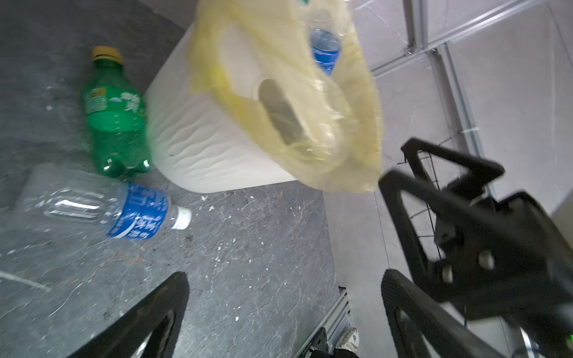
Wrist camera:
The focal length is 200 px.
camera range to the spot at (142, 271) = 28.0 centimeters
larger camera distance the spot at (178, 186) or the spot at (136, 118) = the spot at (178, 186)
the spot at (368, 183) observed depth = 20.0 centimeters
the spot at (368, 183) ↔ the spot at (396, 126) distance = 60.8 centimeters
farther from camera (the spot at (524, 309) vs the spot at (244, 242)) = the spot at (244, 242)
